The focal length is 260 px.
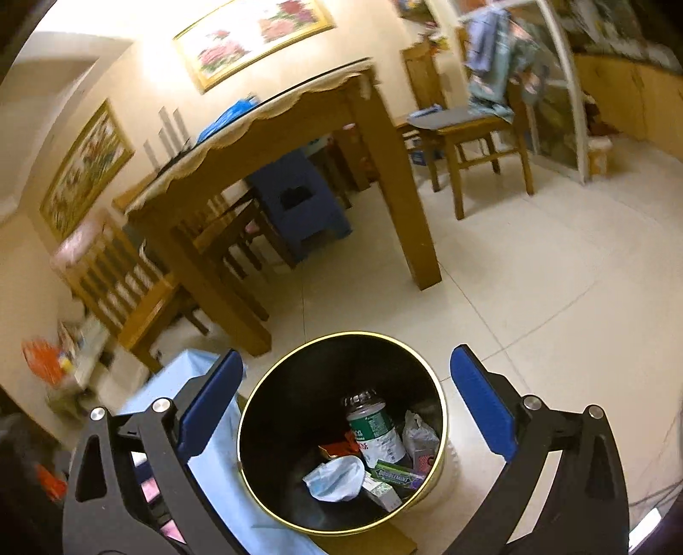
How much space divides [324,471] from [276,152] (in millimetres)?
680

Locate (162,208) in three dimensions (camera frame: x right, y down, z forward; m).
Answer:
(-0.536, -0.193, 0.615)

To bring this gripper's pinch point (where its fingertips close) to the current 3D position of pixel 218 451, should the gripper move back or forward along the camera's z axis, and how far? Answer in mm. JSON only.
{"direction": "forward", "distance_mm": 96}

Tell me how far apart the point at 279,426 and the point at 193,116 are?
7.558 feet

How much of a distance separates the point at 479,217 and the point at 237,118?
104.8 centimetres

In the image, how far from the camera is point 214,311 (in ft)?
2.787

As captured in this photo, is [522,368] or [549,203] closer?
[522,368]

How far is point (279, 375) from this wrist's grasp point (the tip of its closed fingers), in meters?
0.238

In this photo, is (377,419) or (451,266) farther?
(451,266)

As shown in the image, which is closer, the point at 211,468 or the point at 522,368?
the point at 211,468

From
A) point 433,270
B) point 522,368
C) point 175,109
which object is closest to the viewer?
point 522,368

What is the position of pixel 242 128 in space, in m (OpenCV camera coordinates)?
(-0.254, -0.361, 0.539)

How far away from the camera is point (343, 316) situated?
100.3cm

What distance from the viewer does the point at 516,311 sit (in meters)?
0.672

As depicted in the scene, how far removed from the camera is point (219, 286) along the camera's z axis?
0.866 metres

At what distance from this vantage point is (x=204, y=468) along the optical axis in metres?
0.200

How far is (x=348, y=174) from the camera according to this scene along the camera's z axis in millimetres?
1877

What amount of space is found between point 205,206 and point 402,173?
127.8 cm

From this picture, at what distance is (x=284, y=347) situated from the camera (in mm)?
1002

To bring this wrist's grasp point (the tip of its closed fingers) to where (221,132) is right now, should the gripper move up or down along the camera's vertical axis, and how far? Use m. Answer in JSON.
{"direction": "up", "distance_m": 0.394}

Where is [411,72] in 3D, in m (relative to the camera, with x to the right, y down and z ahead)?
(0.453, -1.393, 1.364)

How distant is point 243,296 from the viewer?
1.074 m

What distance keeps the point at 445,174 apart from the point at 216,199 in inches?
63.40

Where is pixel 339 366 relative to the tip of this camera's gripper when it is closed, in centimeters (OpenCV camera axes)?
(-0.9, 8.7, 20.7)

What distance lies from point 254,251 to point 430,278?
1398mm

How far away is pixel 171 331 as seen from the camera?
1510 mm

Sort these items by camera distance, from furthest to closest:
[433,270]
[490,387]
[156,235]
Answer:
[433,270] → [156,235] → [490,387]
